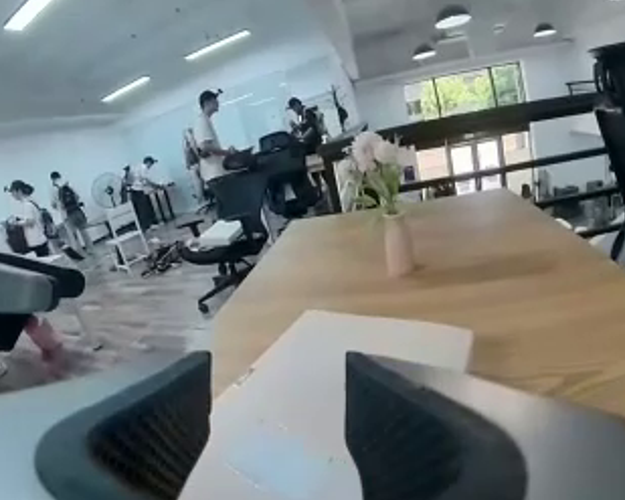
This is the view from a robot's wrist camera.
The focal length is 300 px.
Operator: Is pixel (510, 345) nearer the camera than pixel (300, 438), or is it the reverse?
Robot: pixel (300, 438)
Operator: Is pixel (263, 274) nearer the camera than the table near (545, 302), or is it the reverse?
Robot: the table near (545, 302)
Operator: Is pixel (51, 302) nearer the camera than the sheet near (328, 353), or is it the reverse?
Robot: pixel (51, 302)
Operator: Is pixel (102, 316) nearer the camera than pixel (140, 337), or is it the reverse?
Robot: pixel (140, 337)
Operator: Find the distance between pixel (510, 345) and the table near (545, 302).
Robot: 0.120 m
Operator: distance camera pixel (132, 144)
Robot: 5.432 m
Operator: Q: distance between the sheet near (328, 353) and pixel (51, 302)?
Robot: 0.319 m
